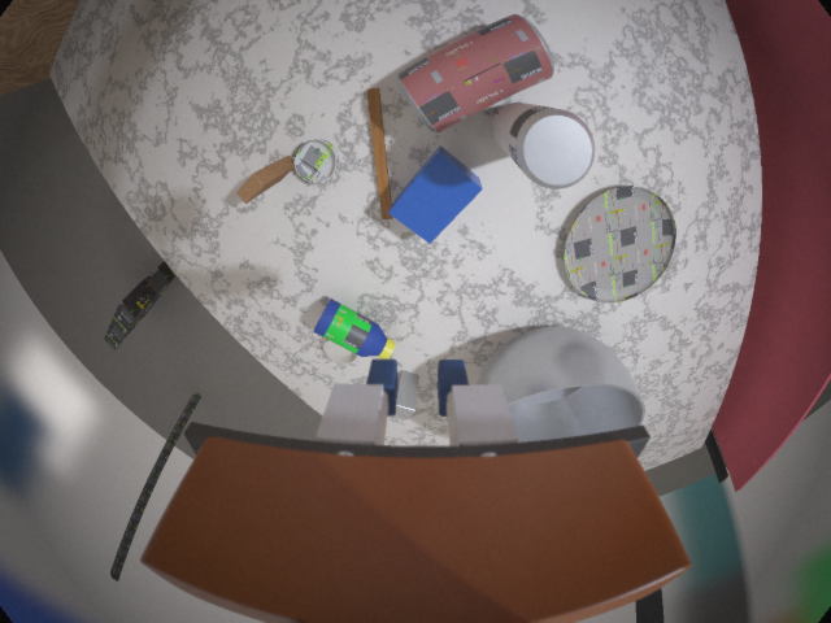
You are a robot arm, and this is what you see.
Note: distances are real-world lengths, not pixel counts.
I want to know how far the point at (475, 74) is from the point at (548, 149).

Around 0.09 m.

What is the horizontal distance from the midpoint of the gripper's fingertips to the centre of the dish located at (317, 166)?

Around 0.13 m.

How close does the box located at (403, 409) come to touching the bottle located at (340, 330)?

Around 0.06 m.

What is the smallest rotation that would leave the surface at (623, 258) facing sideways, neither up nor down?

Around 90°.

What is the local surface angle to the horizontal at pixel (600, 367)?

Around 88°.

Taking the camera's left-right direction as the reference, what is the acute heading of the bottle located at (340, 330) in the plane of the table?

Around 33°.

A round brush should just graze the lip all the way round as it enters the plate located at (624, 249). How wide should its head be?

Around 0.16 m.

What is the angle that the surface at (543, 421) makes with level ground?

Around 67°.

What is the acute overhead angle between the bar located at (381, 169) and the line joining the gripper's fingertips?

Around 86°.

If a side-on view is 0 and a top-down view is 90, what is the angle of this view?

Around 51°.

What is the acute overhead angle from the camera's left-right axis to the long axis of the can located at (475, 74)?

Around 33°.

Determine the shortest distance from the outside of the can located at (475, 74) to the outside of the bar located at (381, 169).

Around 0.03 m.

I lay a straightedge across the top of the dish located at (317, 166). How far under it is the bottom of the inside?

Around 0.01 m.

